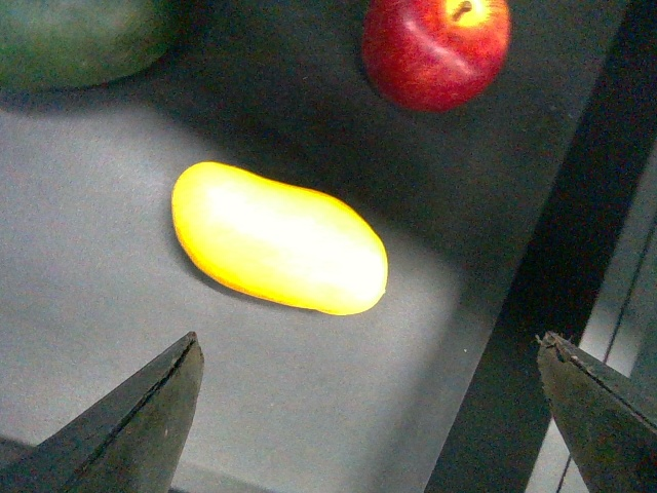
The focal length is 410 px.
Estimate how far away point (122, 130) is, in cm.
21.9
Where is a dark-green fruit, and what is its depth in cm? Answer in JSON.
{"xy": [72, 35], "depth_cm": 17.2}
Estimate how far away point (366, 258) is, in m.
0.207
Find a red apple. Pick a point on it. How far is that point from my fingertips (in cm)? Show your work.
Where the fingertips would meet: at (361, 343), depth ≈ 10.0 cm
Red apple: at (436, 46), depth ≈ 20.8 cm
Ahead = object depth − fingertip depth = 20.8 − 10.0 = 10.8 cm
Right of the fingertips ≈ 4.7 cm
Down from the fingertips ≈ -12.7 cm
Total distance = √(ahead² + right² + down²) = √(10.8² + 4.7² + (-12.7)²) = 17.3 cm
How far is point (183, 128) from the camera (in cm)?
22.9
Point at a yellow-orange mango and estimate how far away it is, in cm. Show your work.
Pixel: (278, 239)
Edge pixels: (172, 210), (387, 274)
Size in pixels = √((387 − 172)² + (274 − 210)²) = 224 px
Physical size ≈ 11.3 cm
Distance from the camera = focal length × physical size ÷ size in pixels = 410 × 11.3 ÷ 224 = 20.7 cm
